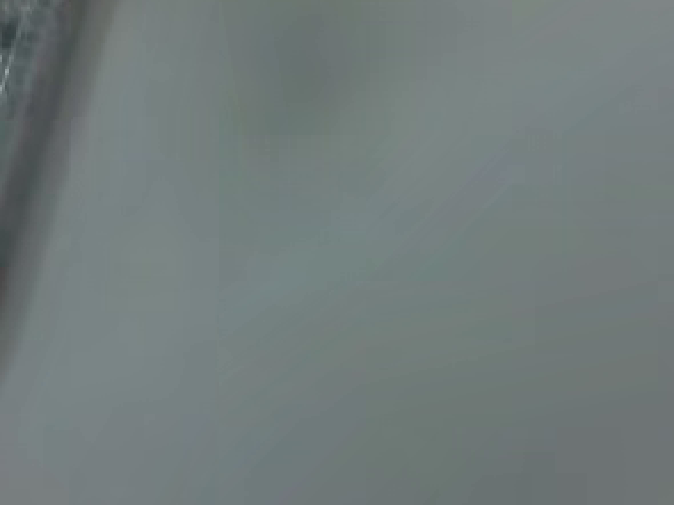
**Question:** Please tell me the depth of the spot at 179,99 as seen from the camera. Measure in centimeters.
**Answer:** 20.5 centimeters

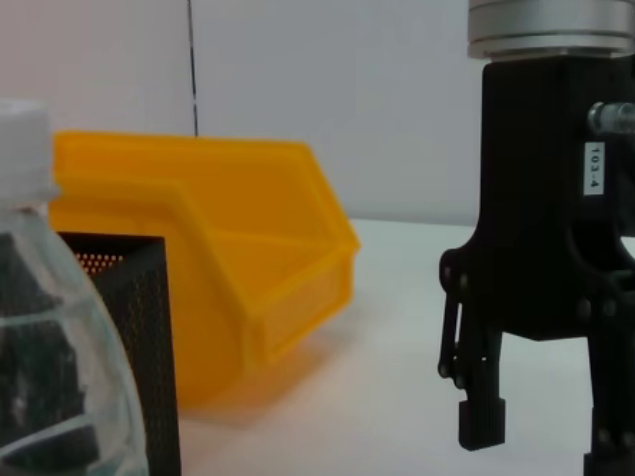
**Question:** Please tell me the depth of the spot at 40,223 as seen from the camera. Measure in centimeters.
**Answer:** 17.8 centimeters

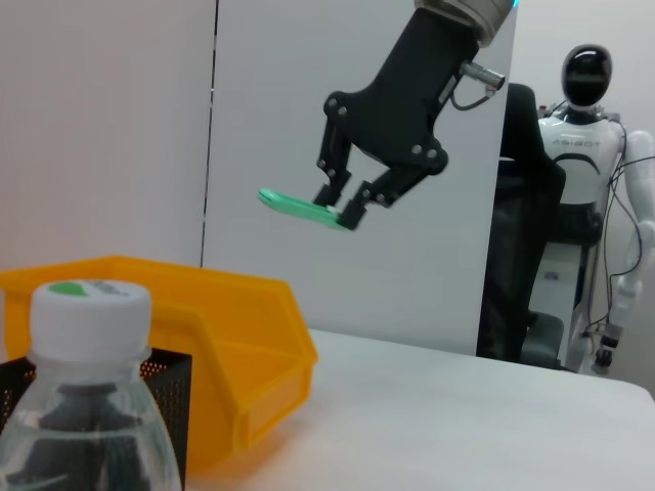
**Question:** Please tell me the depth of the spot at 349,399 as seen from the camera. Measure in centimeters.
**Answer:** 60.0 centimeters

